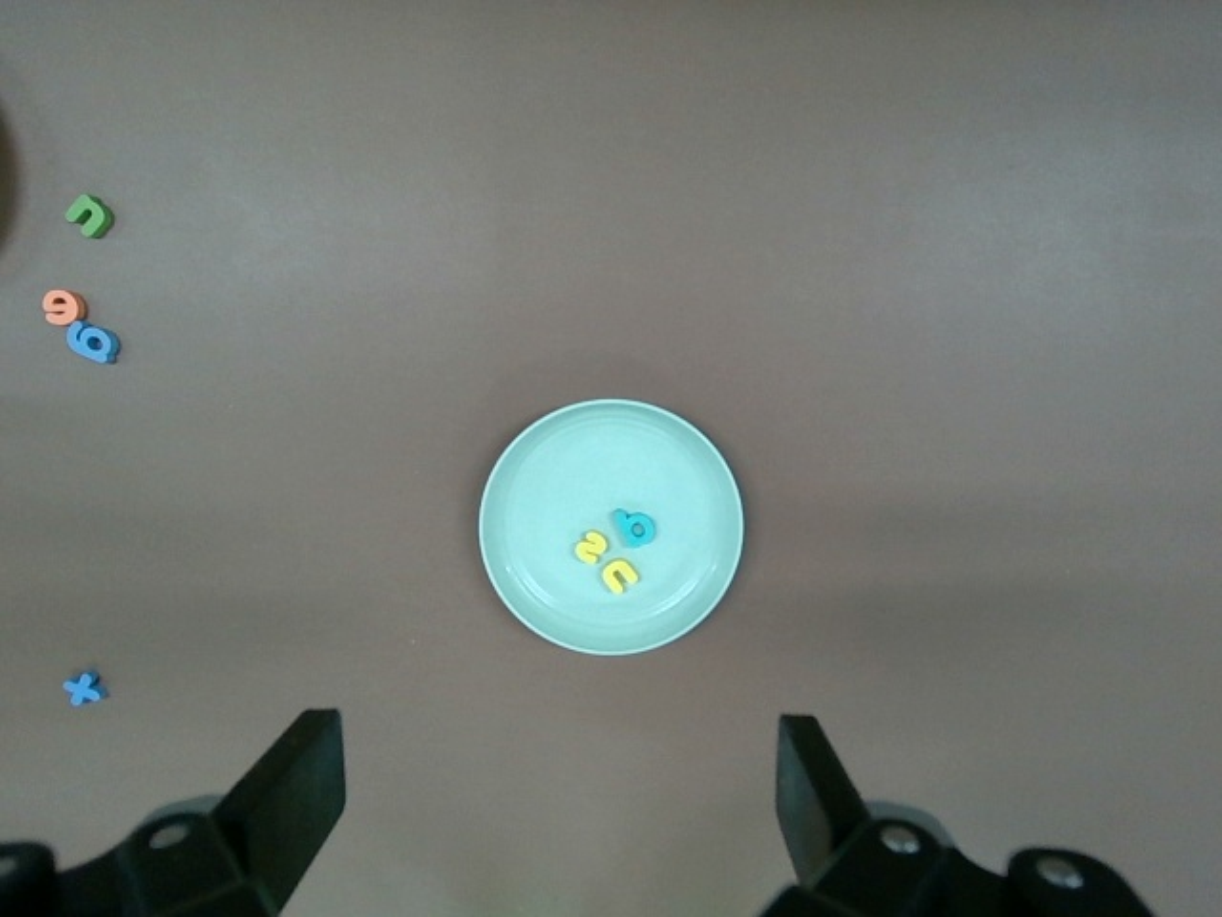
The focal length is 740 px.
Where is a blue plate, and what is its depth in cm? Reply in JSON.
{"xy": [613, 505], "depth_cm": 57.3}
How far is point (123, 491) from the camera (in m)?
0.576
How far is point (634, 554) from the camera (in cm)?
57.9
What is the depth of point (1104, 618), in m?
0.594
